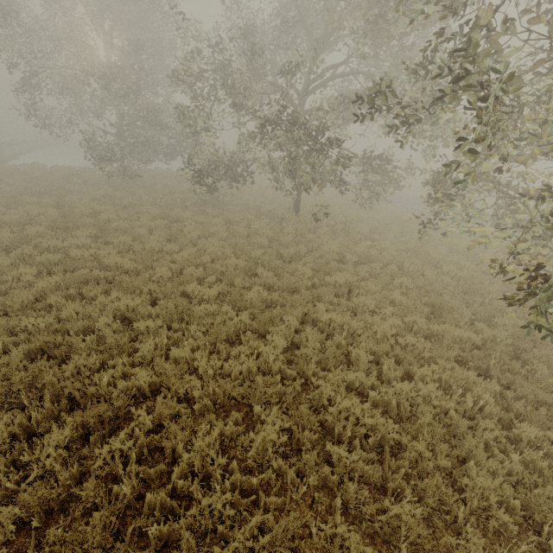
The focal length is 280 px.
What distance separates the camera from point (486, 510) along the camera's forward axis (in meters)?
3.73

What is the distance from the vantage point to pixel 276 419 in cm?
423

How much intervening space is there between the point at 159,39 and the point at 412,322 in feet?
87.9

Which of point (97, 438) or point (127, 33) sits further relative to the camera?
point (127, 33)

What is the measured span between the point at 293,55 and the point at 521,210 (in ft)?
43.6

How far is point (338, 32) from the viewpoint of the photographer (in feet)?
45.3

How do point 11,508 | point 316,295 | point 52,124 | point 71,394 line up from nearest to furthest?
point 11,508 → point 71,394 → point 316,295 → point 52,124

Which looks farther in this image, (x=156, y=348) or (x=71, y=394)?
(x=156, y=348)

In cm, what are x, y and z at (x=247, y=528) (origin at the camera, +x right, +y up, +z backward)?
(-31, -266, -292)

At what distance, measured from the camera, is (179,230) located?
40.2 ft

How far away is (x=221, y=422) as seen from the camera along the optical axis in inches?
169

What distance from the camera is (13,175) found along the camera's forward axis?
20.1 metres

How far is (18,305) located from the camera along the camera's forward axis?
625cm

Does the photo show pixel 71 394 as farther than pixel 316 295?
No

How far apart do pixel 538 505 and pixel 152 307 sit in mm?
8088

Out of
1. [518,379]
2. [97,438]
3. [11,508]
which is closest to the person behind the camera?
[11,508]

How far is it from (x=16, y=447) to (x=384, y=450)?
5.12 metres

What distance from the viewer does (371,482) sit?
13.1 ft

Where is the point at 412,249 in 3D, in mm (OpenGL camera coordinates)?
(6233, 1247, -12664)

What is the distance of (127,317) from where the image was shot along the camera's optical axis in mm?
6906

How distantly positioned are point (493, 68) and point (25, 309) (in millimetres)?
10074

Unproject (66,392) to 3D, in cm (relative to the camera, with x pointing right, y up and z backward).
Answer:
(-330, -183, -436)

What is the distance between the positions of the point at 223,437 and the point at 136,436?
1276 millimetres
